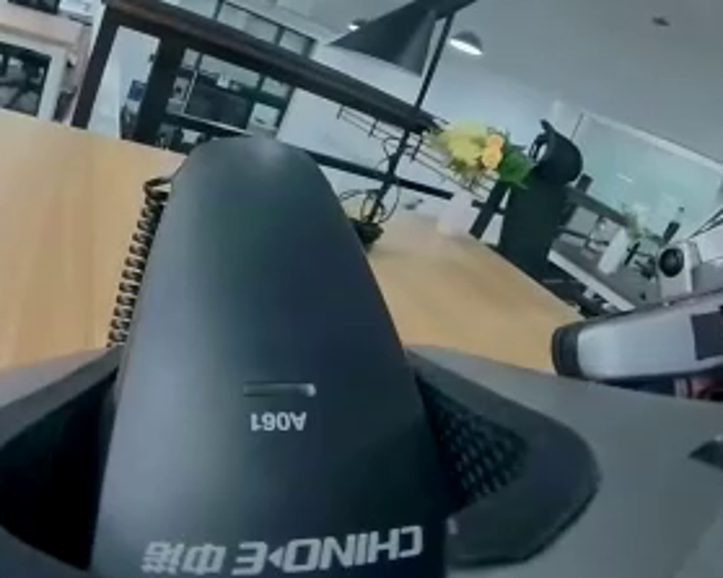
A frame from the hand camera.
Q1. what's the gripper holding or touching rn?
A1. a black phone handset

Q2. How far is the handset at pixel (260,405) from me, looking through this camera? No need to be exact. Use a full sentence.
A2. Measured from the camera, the handset at pixel (260,405) is 80 millimetres away.

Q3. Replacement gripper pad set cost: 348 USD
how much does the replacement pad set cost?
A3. The replacement gripper pad set costs 348 USD.

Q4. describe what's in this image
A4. A wrist-camera view of an office with a wooden table, a lamp and flowers behind a large dark object in the foreground.

Q5. i need the depth for the spot at (32,187)
No need to be exact. Use a full sentence.
A5. The spot at (32,187) appears at a camera distance of 329 millimetres.

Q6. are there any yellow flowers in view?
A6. Yes, there are yellow flowers in the background.

